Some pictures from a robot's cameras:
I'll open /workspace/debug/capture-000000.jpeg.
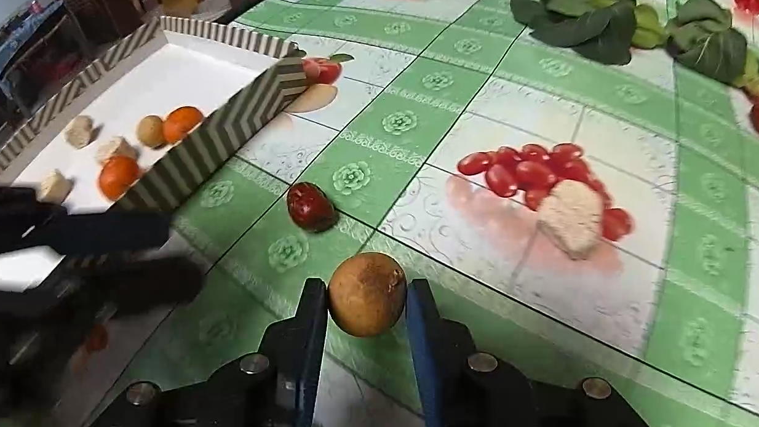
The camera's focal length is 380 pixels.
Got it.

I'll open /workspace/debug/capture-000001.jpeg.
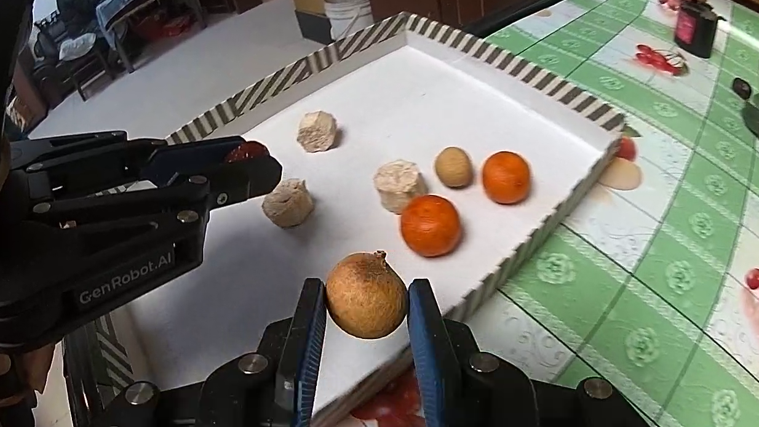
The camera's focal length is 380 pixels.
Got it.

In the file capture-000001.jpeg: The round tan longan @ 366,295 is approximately 2.4 centimeters in width.
